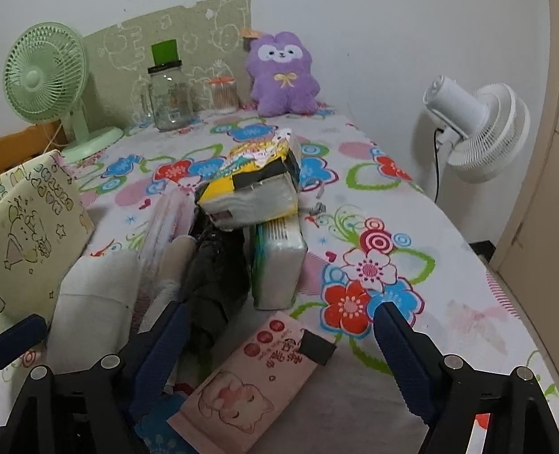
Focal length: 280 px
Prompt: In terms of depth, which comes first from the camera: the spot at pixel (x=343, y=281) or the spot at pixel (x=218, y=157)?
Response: the spot at pixel (x=343, y=281)

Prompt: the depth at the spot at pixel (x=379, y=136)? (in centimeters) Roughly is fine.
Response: 71 centimetres

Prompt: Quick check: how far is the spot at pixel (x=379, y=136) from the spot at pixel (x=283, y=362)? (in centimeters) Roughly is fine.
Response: 72 centimetres

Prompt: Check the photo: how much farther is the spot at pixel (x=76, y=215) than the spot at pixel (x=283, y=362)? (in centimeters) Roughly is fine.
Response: 8 centimetres

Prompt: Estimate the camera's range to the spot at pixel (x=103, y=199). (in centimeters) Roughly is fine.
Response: 30 centimetres

